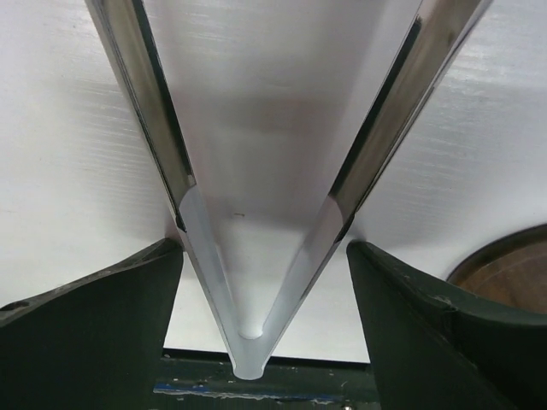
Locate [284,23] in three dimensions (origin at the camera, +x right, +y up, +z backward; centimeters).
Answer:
(0.3, 4.5, -8.3)

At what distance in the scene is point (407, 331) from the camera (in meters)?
0.09

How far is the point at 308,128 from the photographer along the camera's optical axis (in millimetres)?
105

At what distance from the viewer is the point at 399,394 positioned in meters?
0.09

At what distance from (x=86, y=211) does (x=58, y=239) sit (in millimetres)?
27

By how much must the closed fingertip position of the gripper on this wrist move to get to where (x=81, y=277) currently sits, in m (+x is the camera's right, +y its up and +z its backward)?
(-0.094, -0.019, -0.020)

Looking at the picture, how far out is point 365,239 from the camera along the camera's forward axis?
144mm

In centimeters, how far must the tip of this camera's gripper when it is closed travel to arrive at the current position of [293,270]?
2.3

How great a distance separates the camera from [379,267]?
0.357 ft

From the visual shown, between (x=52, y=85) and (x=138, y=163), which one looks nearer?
(x=52, y=85)

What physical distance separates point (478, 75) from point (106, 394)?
0.13m

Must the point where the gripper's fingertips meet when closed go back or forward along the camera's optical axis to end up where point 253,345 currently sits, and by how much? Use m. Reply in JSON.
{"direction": "forward", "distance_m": 0.065}

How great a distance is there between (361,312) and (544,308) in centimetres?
11.7

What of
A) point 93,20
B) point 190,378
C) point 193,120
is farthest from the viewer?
point 190,378

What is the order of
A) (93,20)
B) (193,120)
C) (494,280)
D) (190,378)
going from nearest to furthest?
(93,20) → (193,120) → (494,280) → (190,378)

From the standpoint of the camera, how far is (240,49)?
0.09 meters

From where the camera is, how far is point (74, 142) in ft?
0.36

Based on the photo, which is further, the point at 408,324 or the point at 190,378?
the point at 190,378

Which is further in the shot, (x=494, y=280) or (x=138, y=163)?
(x=494, y=280)

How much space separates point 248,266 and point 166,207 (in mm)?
51

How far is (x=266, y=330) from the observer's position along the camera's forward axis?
0.20 m

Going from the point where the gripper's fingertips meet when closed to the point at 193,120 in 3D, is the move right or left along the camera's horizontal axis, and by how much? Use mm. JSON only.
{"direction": "left", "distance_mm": 22}

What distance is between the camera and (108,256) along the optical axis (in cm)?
15.6

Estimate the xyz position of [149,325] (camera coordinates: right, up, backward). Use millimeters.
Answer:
(-40, -40, -109)

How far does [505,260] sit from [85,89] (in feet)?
0.56

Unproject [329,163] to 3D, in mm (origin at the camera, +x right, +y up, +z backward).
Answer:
(20, 13, -115)
